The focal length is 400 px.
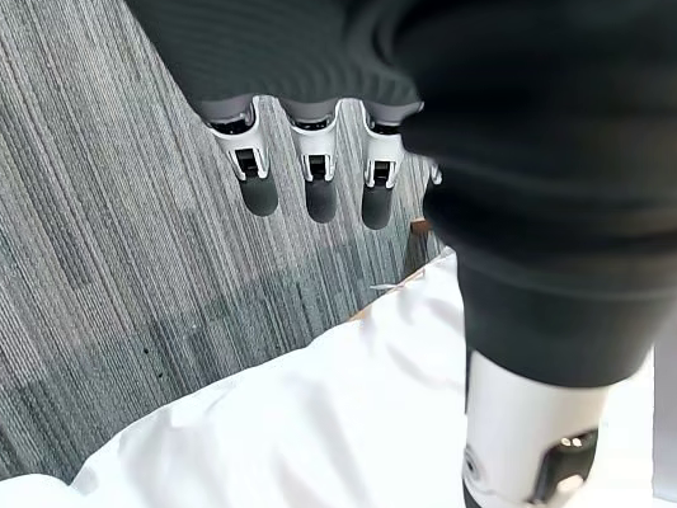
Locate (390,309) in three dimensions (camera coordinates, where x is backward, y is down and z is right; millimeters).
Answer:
(-412, 59, 55)

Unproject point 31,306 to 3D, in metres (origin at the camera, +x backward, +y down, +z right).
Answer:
(-0.475, 0.061, -0.343)

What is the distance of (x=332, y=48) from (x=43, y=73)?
0.554 metres

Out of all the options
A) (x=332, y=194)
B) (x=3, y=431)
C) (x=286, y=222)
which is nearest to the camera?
(x=332, y=194)

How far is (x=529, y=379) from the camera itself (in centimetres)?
5.7

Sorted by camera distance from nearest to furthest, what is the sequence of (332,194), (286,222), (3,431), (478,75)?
(478,75) → (332,194) → (3,431) → (286,222)

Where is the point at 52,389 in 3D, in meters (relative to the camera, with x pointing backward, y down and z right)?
(-0.481, 0.159, -0.331)

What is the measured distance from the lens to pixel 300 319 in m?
0.763

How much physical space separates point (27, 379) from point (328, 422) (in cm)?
41.1

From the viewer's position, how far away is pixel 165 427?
10.38 inches

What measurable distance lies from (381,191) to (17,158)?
1.585 ft

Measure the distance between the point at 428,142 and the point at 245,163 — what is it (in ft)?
0.440

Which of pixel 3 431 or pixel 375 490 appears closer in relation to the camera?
pixel 375 490

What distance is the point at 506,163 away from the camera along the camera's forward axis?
0.154 feet

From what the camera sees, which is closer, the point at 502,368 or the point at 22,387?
the point at 502,368

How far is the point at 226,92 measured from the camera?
89 millimetres

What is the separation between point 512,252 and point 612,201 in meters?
0.013

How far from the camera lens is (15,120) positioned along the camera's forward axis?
0.473 m

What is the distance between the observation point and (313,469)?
21.2 centimetres

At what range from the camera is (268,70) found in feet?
0.255

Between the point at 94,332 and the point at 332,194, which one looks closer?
the point at 332,194

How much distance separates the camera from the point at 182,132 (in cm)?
59.4

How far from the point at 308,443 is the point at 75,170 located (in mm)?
453
